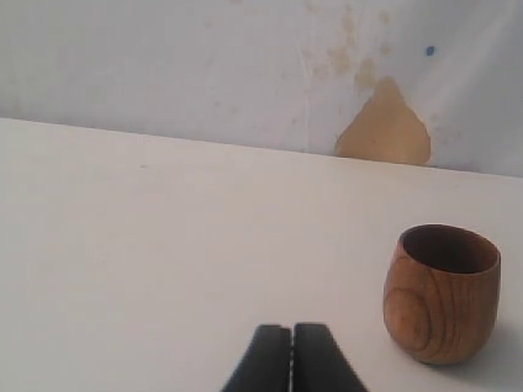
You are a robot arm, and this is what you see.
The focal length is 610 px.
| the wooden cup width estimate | 6.0 centimetres |
